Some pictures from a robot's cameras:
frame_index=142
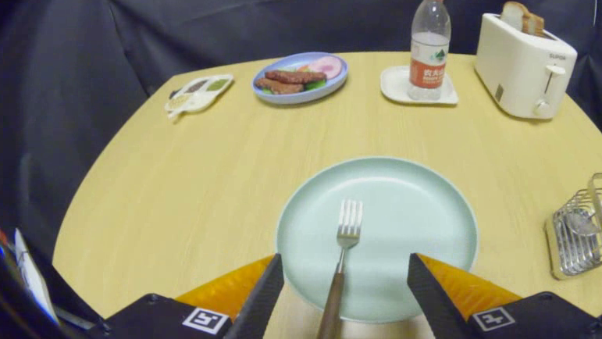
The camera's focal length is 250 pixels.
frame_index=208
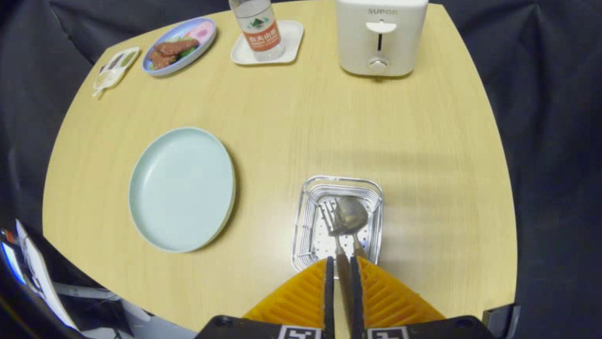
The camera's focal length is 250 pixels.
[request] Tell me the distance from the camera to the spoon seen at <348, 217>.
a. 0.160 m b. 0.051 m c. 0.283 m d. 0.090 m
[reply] c. 0.283 m
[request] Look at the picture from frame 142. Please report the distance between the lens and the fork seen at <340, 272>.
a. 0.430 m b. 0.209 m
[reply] b. 0.209 m
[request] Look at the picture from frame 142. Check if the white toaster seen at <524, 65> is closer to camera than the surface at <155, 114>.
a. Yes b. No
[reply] a. Yes
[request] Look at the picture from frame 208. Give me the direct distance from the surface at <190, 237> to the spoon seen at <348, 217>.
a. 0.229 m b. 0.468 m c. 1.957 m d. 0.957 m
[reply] a. 0.229 m
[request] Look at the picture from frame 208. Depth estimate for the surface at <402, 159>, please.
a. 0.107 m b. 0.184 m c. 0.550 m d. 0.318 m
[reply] d. 0.318 m
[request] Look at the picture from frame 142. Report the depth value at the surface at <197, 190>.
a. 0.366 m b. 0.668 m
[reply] a. 0.366 m
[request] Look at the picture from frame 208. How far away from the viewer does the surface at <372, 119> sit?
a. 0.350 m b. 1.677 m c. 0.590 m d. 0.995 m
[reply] a. 0.350 m
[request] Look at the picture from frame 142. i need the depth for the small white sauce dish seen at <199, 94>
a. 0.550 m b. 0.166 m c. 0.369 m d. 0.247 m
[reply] a. 0.550 m
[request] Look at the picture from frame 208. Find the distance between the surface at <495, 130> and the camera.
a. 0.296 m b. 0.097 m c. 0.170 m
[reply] a. 0.296 m
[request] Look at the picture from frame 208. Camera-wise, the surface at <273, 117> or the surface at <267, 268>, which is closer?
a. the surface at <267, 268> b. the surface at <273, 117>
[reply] a. the surface at <267, 268>
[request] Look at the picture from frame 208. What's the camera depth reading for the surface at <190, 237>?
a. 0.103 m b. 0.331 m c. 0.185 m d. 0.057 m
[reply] b. 0.331 m
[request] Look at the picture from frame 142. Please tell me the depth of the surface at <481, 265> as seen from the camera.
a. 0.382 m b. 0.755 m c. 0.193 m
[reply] c. 0.193 m
